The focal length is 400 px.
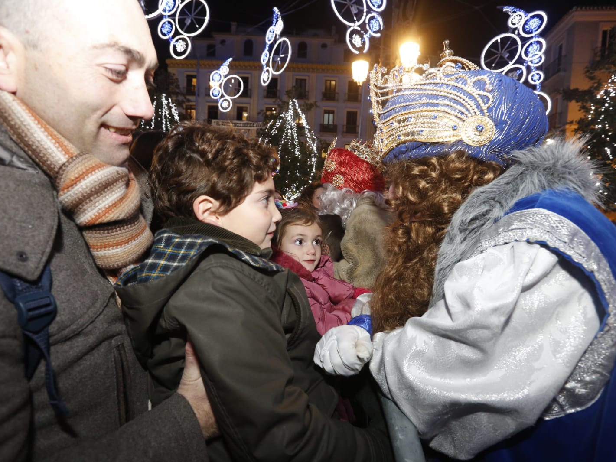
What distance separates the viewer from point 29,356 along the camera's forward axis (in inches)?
46.4

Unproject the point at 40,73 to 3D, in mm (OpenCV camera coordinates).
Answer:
(-873, -517, 1299)

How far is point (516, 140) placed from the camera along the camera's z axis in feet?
6.38

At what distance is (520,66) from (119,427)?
9.43 meters

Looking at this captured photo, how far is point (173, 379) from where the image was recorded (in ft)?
5.53

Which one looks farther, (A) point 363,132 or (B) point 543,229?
(A) point 363,132

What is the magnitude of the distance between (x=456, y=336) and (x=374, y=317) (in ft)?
2.42

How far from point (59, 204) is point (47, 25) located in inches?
22.7

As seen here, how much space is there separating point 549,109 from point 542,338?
9.39 metres

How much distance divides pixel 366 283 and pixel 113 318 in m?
2.89

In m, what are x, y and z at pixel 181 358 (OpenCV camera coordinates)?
(-0.54, 0.54, 1.70)

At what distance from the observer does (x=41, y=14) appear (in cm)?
127

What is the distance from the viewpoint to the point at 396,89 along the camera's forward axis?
2.36 m

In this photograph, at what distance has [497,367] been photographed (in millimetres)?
1469

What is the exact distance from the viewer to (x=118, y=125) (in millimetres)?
1503

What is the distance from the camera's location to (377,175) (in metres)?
5.32

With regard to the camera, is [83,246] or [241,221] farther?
[241,221]

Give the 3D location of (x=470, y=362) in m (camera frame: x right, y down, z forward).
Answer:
(0.61, 0.49, 1.50)

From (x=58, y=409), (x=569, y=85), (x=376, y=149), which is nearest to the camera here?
(x=58, y=409)

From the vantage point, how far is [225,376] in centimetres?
140

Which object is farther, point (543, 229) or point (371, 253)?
point (371, 253)

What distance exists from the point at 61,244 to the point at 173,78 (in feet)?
71.8

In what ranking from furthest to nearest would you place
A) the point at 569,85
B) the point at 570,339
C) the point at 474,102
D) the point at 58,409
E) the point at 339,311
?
the point at 569,85, the point at 339,311, the point at 474,102, the point at 570,339, the point at 58,409
